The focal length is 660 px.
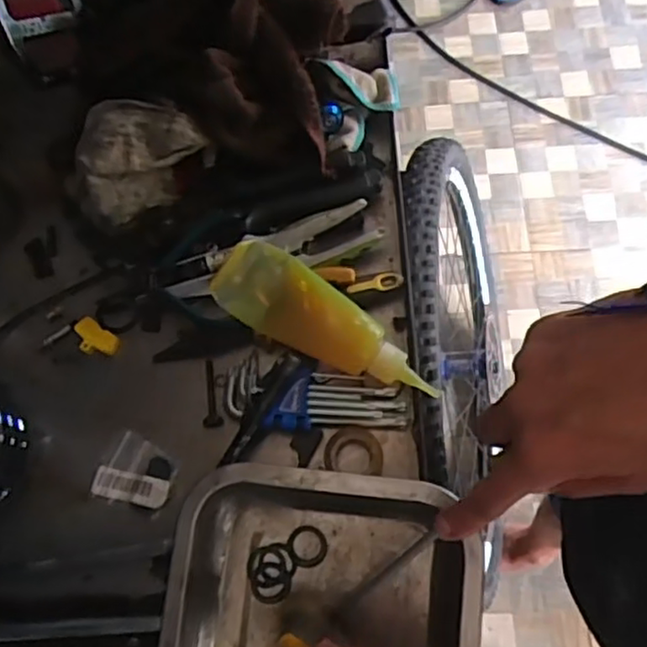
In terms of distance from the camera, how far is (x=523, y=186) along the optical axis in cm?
152.7

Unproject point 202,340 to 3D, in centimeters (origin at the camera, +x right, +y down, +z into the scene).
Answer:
(-9.3, 1.3, 50.7)

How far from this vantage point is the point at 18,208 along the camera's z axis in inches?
21.61

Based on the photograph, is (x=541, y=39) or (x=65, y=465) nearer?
(x=65, y=465)

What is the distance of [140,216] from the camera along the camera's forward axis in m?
0.540

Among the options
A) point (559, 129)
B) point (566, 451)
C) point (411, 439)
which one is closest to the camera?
point (566, 451)

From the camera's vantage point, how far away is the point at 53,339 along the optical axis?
51.5 cm

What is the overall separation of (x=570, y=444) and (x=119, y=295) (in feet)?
1.193

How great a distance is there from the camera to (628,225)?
4.861 feet

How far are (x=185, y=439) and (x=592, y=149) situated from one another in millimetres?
1405

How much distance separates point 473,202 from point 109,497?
34.52 inches

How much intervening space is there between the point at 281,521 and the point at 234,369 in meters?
0.118

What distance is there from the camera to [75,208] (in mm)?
549

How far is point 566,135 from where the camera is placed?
1.582 meters

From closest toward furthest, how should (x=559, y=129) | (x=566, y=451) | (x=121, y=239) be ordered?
1. (x=566, y=451)
2. (x=121, y=239)
3. (x=559, y=129)

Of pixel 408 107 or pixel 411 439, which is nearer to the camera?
pixel 411 439

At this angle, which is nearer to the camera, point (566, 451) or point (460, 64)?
point (566, 451)

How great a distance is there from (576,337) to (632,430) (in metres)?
0.048

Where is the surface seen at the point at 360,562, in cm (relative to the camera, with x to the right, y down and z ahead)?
(2.5, 15.9, 43.9)

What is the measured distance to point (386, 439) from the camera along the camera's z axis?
48.5 cm

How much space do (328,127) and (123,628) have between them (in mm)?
399

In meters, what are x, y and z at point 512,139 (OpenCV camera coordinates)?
(0.453, -0.441, 1.578)

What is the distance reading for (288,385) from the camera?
471 mm
